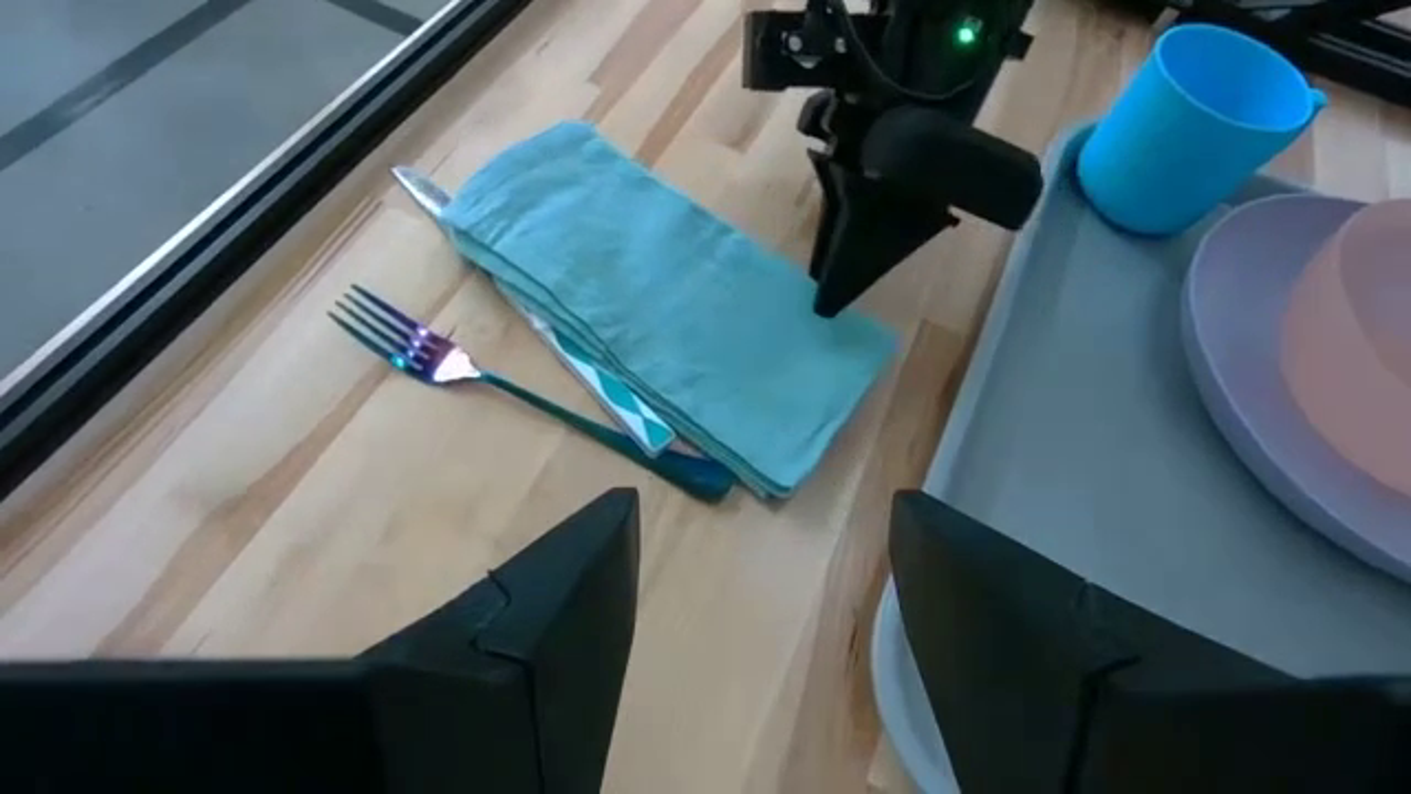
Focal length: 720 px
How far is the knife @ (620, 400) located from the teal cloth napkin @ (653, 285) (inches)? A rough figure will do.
3in.

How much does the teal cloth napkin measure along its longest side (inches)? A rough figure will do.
9in.

